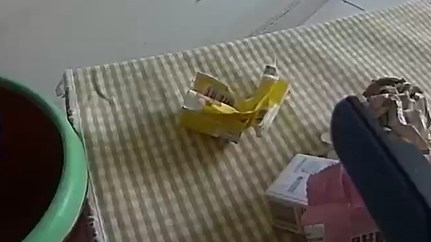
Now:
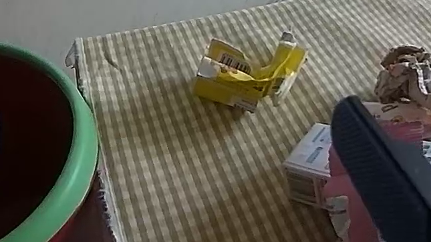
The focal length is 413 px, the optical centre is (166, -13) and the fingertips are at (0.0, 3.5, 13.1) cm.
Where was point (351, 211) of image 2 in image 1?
[328, 237]
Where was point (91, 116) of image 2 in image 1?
[80, 145]
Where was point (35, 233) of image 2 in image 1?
out of view
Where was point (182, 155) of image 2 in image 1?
[168, 184]
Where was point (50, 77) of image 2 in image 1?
[40, 107]
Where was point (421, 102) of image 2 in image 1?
[400, 132]
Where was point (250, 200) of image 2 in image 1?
[234, 228]
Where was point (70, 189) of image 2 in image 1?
[62, 214]
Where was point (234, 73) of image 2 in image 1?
[219, 105]
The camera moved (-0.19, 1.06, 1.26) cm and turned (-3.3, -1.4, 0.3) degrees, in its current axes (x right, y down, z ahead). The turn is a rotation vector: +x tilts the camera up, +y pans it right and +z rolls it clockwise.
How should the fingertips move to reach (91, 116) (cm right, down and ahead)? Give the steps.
In image 1: (80, 145)
Lens distortion: too large to triangulate
Estimated depth ≈ 31.3 cm
Right of the camera ≈ -6.0 cm
Down from the camera ≈ 10.3 cm
From the fingertips = (right, down, depth) - fingertips = (-6.0, 10.3, 31.3) - (0.0, 3.5, 13.1) = (-6.0, 6.8, 18.2) cm
Would closing now pinch that exact spot? no
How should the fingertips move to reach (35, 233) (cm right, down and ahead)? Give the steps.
In image 1: out of view, so can't triangulate
Estimated depth ≈ 21.7 cm
Right of the camera ≈ -8.3 cm
Down from the camera ≈ 15.6 cm
From the fingertips = (right, down, depth) - fingertips = (-8.3, 15.6, 21.7) - (0.0, 3.5, 13.1) = (-8.3, 12.1, 8.6) cm
Would closing now pinch that exact spot? no
